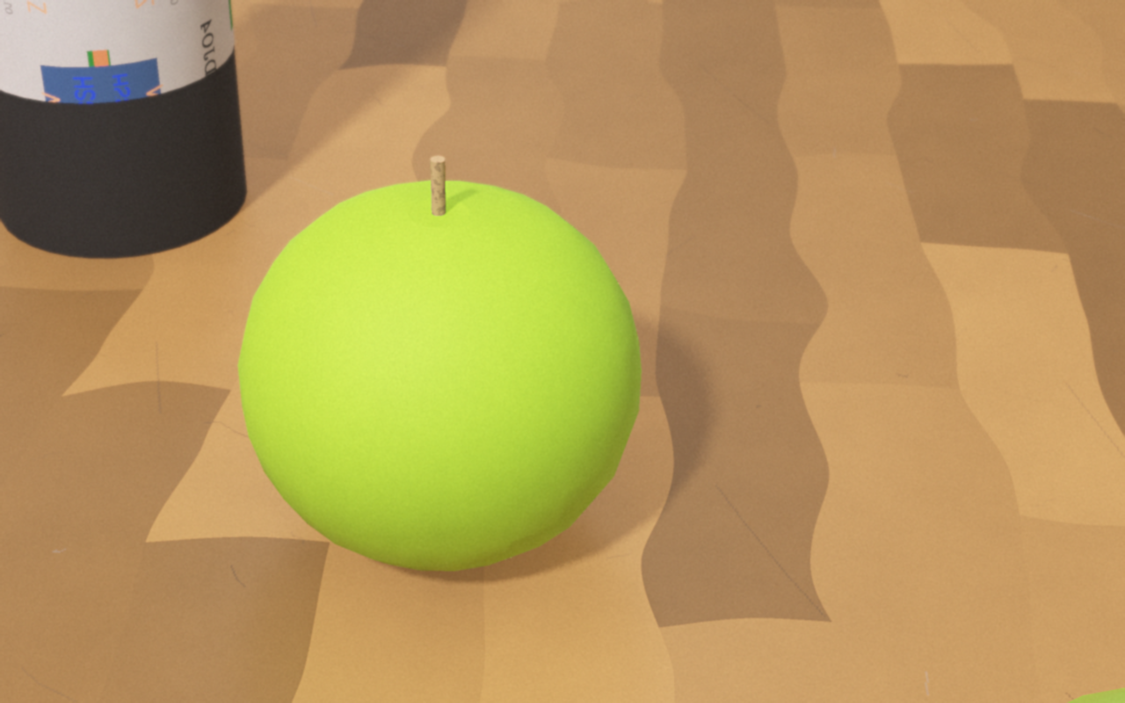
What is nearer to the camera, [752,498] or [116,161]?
[752,498]

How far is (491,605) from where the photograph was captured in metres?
0.315

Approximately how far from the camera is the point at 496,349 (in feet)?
0.931

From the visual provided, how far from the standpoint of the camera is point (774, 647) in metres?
0.308

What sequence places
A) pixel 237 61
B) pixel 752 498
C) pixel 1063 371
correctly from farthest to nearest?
pixel 237 61, pixel 1063 371, pixel 752 498

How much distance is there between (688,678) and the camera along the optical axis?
0.301m

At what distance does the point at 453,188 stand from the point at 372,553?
65 mm

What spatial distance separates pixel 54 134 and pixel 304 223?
6.3cm

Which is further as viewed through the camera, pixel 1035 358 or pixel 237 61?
pixel 237 61

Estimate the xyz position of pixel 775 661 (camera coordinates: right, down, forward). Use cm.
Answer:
(3.7, 5.4, 30.5)

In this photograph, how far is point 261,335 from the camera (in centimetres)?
29.7

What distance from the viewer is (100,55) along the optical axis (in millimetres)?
383

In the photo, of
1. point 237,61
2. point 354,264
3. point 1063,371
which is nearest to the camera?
point 354,264

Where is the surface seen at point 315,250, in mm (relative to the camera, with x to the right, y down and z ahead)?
(-42, -17, 298)

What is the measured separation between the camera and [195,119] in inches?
15.90

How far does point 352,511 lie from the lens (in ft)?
0.959

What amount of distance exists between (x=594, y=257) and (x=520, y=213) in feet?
0.050

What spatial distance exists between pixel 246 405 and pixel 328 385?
0.080 ft

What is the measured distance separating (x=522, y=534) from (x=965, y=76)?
263mm

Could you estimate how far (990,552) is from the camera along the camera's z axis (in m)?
0.330

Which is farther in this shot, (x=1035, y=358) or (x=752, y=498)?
(x=1035, y=358)

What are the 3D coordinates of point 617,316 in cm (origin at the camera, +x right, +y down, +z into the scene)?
(0.9, -0.6, 30.3)

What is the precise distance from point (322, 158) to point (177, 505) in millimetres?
143
